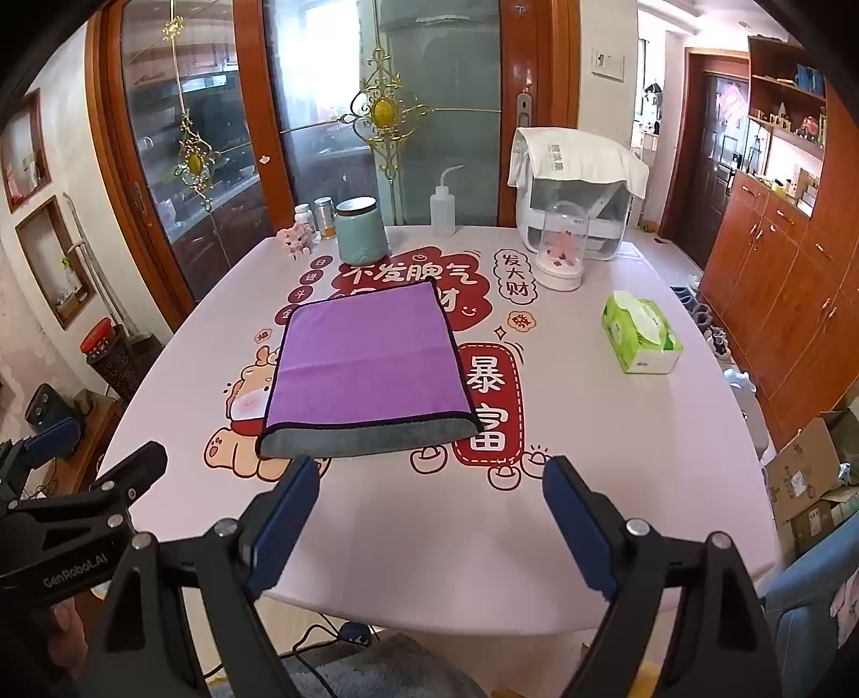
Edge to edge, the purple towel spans 292 millimetres.
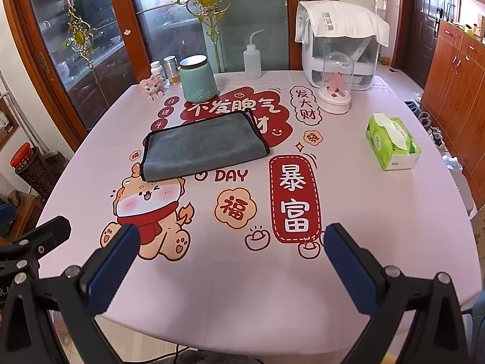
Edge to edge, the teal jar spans 103 millimetres.
